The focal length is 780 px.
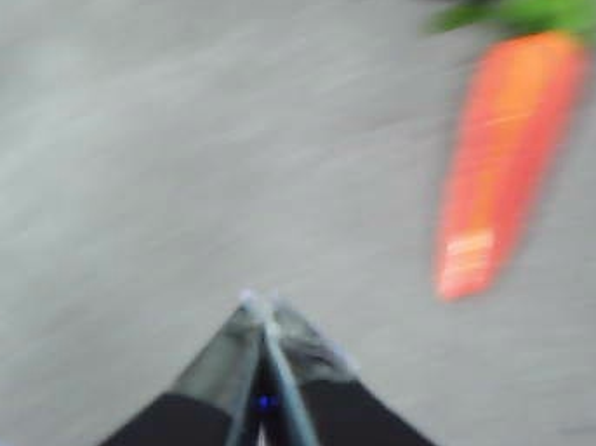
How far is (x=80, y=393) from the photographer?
1.318 ft

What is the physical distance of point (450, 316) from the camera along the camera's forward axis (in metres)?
0.38

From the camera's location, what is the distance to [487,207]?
1.216 ft

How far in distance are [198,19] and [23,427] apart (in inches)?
10.72

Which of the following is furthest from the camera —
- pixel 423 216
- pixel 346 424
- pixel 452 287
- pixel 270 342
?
pixel 423 216

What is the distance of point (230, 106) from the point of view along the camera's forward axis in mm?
466

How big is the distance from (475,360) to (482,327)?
1.6cm

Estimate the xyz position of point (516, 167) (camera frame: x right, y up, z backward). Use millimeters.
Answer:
(105, 27, -381)

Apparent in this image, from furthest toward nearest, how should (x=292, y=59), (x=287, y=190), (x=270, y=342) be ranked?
(x=292, y=59) → (x=287, y=190) → (x=270, y=342)

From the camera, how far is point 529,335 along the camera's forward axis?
362 millimetres

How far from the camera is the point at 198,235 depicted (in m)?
0.43

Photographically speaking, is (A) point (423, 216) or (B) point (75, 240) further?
(B) point (75, 240)

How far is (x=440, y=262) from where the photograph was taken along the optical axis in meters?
0.38

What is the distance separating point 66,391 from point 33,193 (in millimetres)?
131

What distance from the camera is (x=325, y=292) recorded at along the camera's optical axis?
396 mm

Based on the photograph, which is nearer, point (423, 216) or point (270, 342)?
point (270, 342)

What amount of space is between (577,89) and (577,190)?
6.1 cm

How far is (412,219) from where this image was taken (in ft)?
1.32

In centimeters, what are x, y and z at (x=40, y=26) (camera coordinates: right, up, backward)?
(-18.3, 14.0, -54.4)

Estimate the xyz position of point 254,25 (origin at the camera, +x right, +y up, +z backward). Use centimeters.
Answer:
(-2.8, 12.7, -49.4)

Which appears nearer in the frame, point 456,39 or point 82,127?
point 456,39

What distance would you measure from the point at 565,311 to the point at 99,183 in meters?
0.27

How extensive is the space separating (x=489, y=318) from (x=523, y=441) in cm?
5.6
